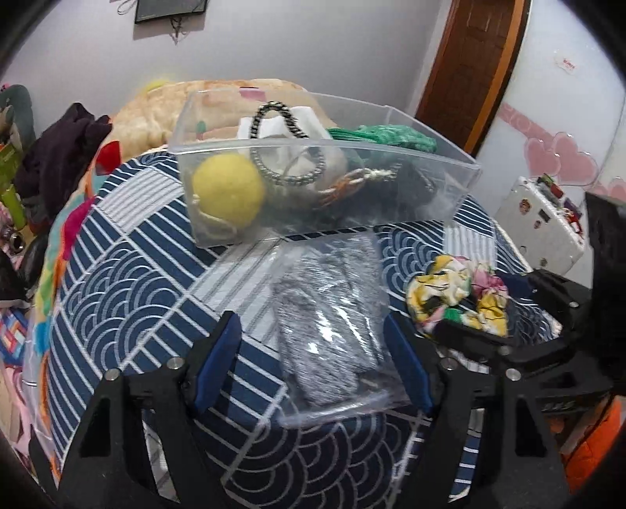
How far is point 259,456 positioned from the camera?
0.249ft

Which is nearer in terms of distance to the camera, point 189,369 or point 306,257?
point 189,369

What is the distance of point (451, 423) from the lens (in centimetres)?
4.6

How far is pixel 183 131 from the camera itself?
0.359 ft

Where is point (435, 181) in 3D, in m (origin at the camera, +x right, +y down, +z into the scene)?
(0.102, -0.060, 0.177)

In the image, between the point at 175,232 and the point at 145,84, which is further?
the point at 145,84

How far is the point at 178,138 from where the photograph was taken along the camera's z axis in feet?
0.322

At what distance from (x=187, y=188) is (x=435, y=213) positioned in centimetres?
21.7

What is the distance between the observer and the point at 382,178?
15.6cm

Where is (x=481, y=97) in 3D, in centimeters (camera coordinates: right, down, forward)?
(132.2, -122.7, 124.5)

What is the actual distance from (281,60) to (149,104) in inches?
42.69

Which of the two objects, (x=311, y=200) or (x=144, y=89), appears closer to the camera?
(x=311, y=200)

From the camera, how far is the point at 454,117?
5.069 ft

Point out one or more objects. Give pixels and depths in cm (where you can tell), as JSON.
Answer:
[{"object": "floral scrunchie", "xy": [458, 297], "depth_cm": 14.0}, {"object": "colourful blanket", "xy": [153, 116], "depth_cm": 45.0}, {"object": "clear bag", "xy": [332, 324]}, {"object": "yellow ball", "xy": [228, 190], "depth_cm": 12.0}, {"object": "white suitcase", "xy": [547, 223]}, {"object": "clear plastic bin", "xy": [450, 183]}]

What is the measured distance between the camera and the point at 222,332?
9.2 centimetres

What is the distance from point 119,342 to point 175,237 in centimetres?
8.1

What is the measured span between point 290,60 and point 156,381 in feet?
5.569

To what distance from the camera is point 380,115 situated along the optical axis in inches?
10.81
